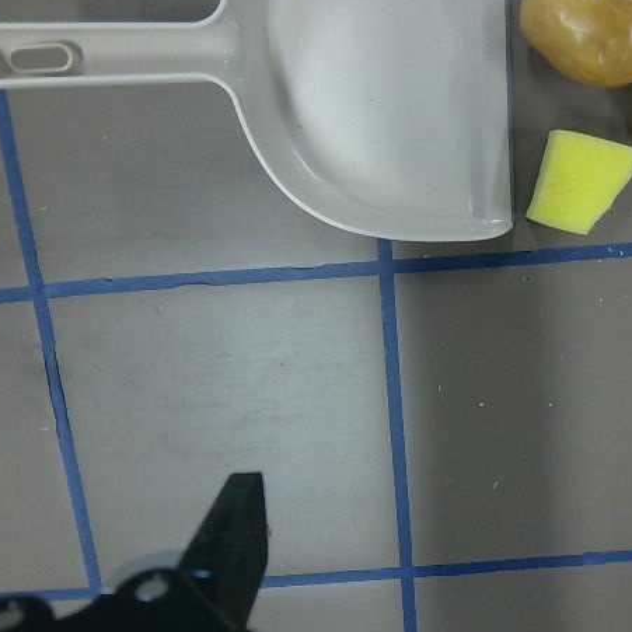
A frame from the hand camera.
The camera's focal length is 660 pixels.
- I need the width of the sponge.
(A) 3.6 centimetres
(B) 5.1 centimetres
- B
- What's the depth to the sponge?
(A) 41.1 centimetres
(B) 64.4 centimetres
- A
